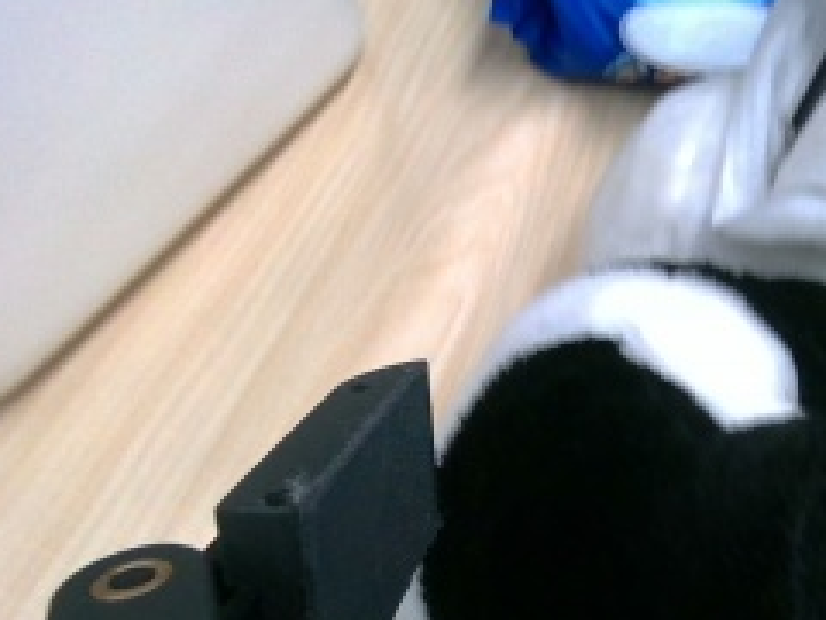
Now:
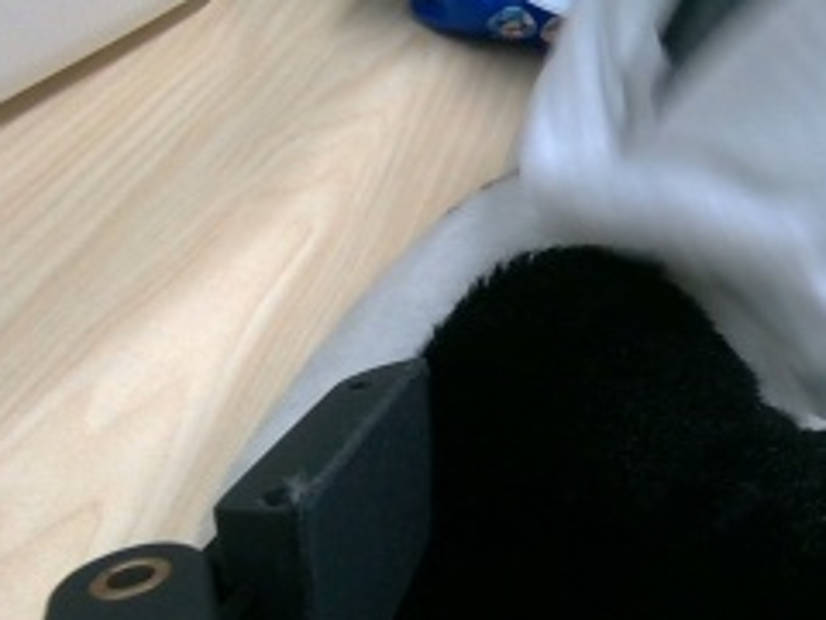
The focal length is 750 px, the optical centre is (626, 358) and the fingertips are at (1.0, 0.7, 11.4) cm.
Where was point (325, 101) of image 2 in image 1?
[461, 169]
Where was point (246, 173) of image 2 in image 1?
[400, 252]
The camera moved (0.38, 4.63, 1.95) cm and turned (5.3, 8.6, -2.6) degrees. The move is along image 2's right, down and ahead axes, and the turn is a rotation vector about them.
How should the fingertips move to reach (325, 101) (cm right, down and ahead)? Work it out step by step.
Same point in image 1: (461, 169)
Lens distortion: small
Without the rotation = (461, 169) rotated by (-5.3, -8.6, 2.6) degrees = (350, 225)
Parallax in y = 225 − 101 = 124 px
Pixels from centre = 225 − 358 = -133 px
Depth = (focal length × move down − pixels from centre × move ahead) / parallax = (750 × 4.63 − (-133) × 1.95) / 124 = (3472.5 − (-259.35)) / 124 = 3731.85 / 124 = 30.1 cm
Right of the camera = (x − centre x) × depth / focal length = (325 − 626) × 30.1 / 750 = -12.1 cm
Down from the camera = (y − centre y) × depth / focal length = (101 − 358) × 30.1 / 750 = -10.3 cm
From the fingertips = (right, down, depth) − fingertips = (-12.1, -10.3, 30.1) − (1.0, 0.7, 11.4) = (-13.1, -11.0, 18.7) cm
If I closed now, would that point be between the fingertips? no
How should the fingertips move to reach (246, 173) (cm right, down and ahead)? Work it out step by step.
Same point in image 1: (400, 252)
Lens distortion: small
Without the rotation = (400, 252) rotated by (-5.3, -8.6, 2.6) degrees = (277, 305)
Parallax in y = 305 − 173 = 132 px
Pixels from centre = 305 − 358 = -53 px
Depth = (focal length × move down − pixels from centre × move ahead) / parallax = (750 × 4.63 − (-53) × 1.95) / 132 = (3472.5 − (-103.35)) / 132 = 3575.85 / 132 = 27.1 cm
Right of the camera = (x − centre x) × depth / focal length = (246 − 626) × 27.1 / 750 = -13.7 cm
Down from the camera = (y − centre y) × depth / focal length = (173 − 358) × 27.1 / 750 = -6.7 cm
From the fingertips = (right, down, depth) − fingertips = (-13.7, -6.7, 27.1) − (1.0, 0.7, 11.4) = (-14.7, -7.4, 15.7) cm
If I closed now, would that point be between the fingertips? no
